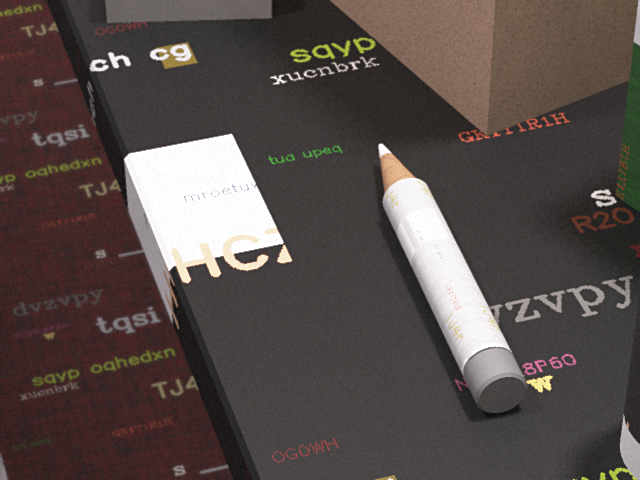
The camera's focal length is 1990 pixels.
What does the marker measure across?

0.7 inches

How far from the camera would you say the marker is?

26.7 inches

